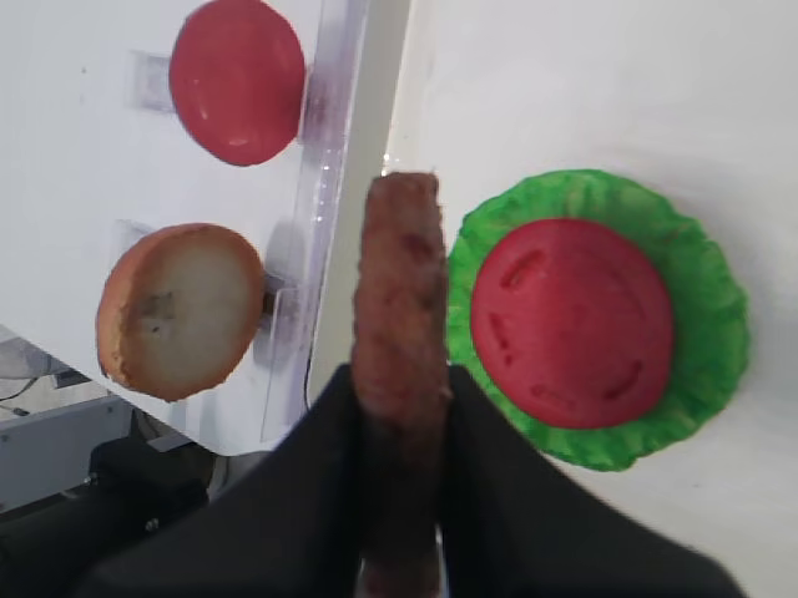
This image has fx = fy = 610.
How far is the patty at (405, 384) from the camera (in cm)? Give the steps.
Actual size ≈ 1.6 cm
Edge pixels: (355, 387), (448, 383)
Size in pixels = √((448 − 355)² + (387 − 383)²) = 93 px
Depth = focal length × actual size / size in pixels = 610 × 1.6 / 93 = 10.5 cm
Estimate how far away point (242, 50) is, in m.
0.282
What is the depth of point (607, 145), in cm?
25.6
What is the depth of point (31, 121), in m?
0.479
